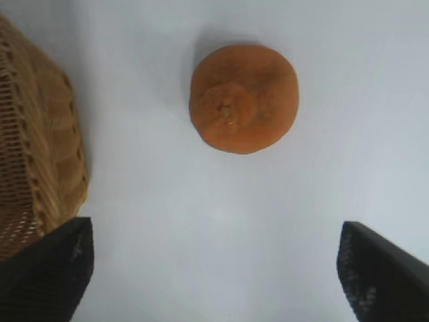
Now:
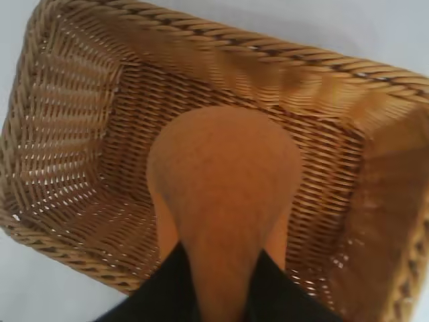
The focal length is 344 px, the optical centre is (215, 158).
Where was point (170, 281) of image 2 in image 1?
on the gripper
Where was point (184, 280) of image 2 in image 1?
on the gripper
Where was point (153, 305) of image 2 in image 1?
on the gripper
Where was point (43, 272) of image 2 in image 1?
out of view
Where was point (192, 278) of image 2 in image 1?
on the gripper
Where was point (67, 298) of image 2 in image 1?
out of view
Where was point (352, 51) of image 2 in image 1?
out of view
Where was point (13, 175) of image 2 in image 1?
out of view
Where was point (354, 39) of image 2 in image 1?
out of view
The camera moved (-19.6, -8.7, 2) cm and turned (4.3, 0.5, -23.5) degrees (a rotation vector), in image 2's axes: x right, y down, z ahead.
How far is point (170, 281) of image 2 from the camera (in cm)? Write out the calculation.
Match in image 1: it moves with the camera, so can't triangulate
Depth: about 8.0 cm
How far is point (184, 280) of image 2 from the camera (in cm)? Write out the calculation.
Match in image 1: it moves with the camera, so can't triangulate
Depth: about 8.0 cm
